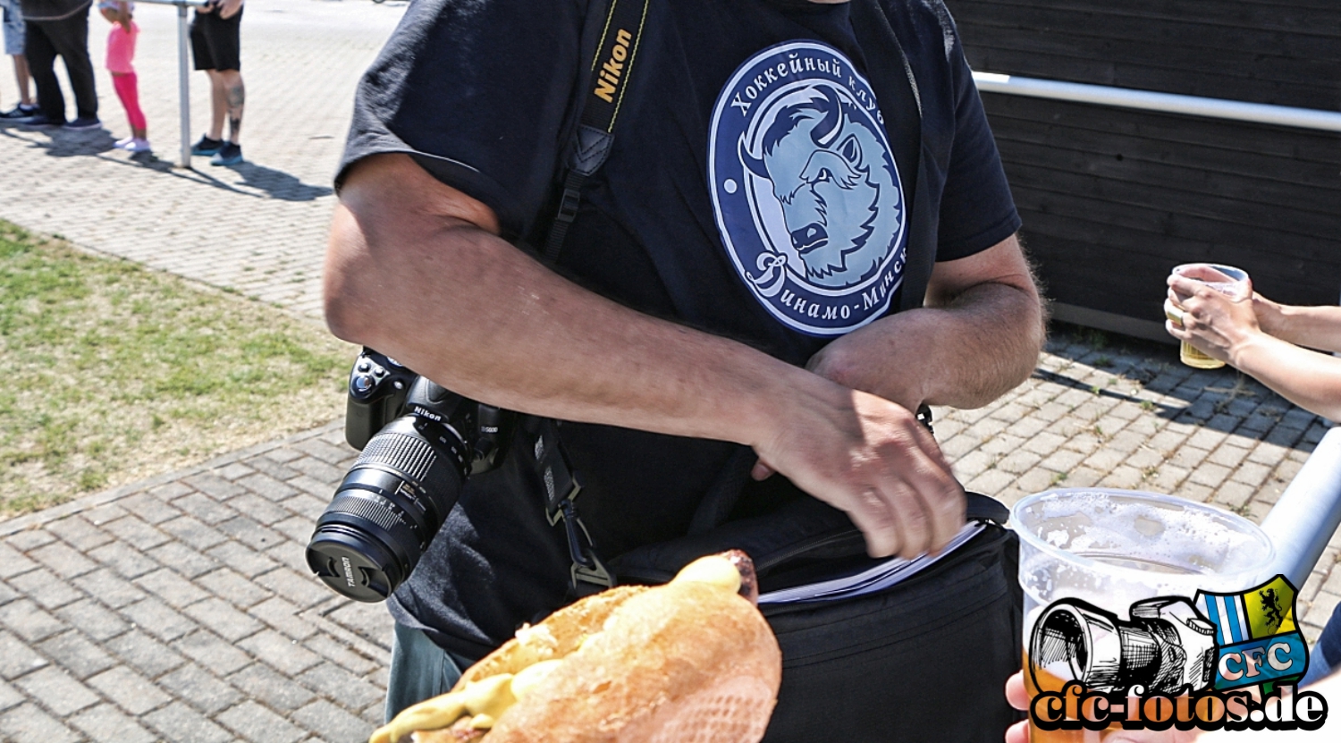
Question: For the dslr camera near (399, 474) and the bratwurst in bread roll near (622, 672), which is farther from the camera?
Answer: the dslr camera

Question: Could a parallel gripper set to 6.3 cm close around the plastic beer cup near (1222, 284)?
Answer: no

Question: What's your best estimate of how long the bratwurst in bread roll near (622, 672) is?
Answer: 19.1 cm

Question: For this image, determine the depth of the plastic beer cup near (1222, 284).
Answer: 178.4 cm

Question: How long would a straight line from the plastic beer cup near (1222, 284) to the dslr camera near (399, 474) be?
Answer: 99.5 cm

